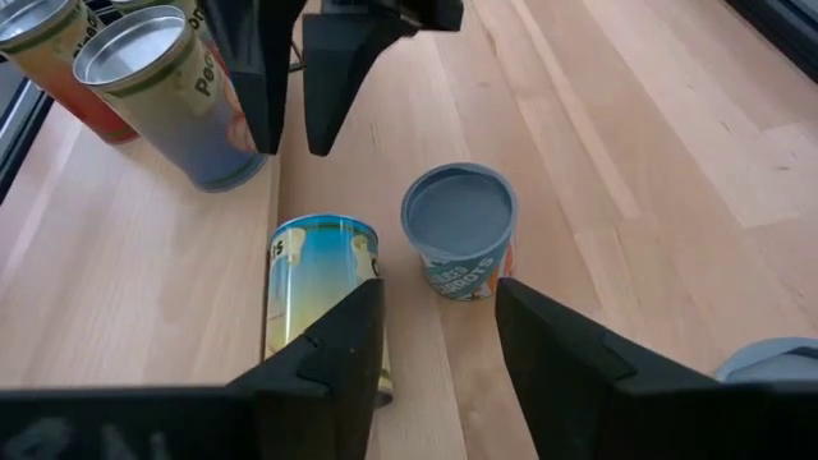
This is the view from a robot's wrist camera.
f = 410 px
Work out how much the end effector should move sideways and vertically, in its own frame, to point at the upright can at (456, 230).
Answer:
right by 15 mm, down by 26 mm
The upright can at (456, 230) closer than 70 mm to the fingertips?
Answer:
no
